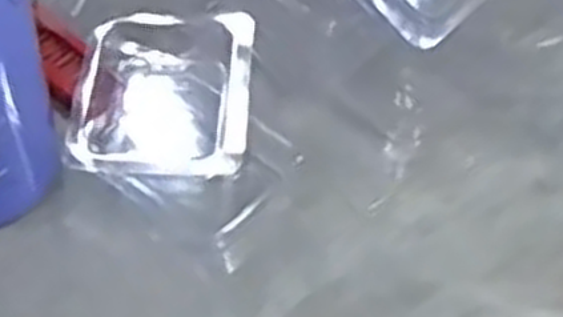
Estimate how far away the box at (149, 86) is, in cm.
48.7
